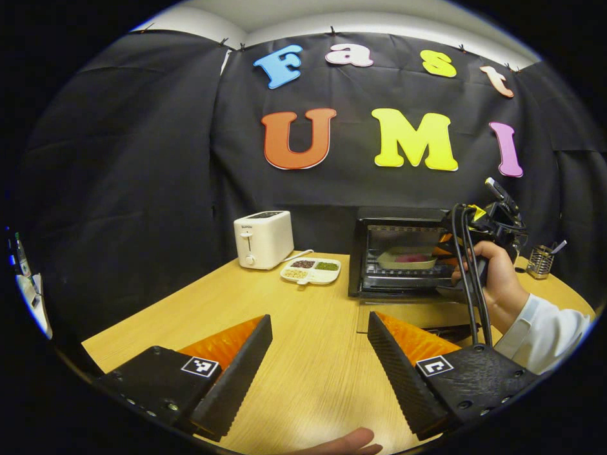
Q: How far from the camera would you say the spot at (368, 160) is (centimetres)?
A: 70.6
Q: How far from the camera would you say the spot at (320, 256) is (centimetres)?
A: 72.5
Q: How far from the camera would you say the spot at (297, 385) is (centimetres)?
A: 19.2
Q: How far from the camera would you say the bench @ (311, 374) is (centimetres)?
A: 21.3
Q: How far from the camera would you say the spot at (236, 334) is (centimetres)?
A: 11.1
Q: How far from the camera would you say the spot at (211, 294) is (centimetres)?
A: 43.3
